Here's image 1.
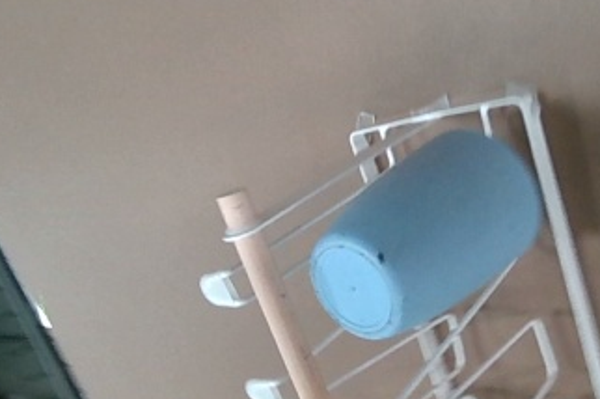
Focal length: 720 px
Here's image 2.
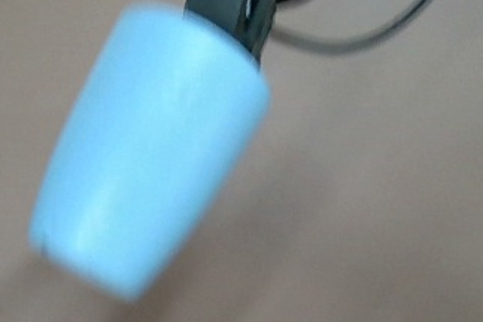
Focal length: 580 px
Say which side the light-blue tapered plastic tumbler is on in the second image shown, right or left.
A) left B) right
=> A
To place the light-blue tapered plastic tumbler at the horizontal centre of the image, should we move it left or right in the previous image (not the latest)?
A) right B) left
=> B
